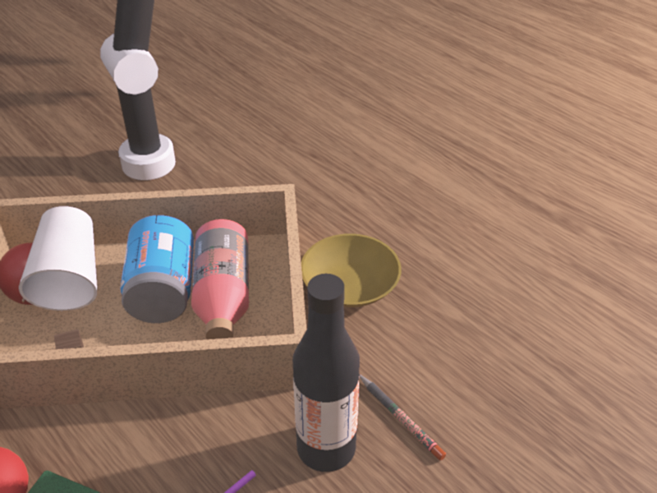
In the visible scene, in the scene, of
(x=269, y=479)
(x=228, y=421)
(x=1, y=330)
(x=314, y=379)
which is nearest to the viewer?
(x=314, y=379)

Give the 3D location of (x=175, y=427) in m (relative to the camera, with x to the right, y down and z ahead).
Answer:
(-0.158, 0.187, 0.794)

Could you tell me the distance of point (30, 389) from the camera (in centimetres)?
79.3

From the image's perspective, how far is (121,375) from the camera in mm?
791

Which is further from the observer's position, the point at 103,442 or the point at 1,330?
the point at 1,330

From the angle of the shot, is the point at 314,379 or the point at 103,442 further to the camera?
the point at 103,442

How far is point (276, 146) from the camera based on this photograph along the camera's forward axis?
1157 millimetres

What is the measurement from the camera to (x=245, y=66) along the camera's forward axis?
132.9 cm

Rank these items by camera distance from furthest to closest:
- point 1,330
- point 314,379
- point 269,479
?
point 1,330 > point 269,479 > point 314,379

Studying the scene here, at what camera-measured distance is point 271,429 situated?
0.793 m

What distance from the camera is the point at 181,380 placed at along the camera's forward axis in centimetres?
80.5

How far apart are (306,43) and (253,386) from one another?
2.525 ft

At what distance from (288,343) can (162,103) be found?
614 millimetres

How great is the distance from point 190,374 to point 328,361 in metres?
0.207

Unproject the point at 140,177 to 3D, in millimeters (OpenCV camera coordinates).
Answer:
(-265, -98, 1088)

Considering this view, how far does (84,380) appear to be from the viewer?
31.12 inches

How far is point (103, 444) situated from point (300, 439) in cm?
20.7

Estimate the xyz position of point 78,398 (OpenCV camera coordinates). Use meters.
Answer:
(-0.263, 0.160, 0.811)

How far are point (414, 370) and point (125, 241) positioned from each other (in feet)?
1.351

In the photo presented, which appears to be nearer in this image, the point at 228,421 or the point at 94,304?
the point at 228,421

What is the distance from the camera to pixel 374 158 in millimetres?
1135

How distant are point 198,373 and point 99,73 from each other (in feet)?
2.344

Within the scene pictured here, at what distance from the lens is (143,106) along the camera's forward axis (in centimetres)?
103.2
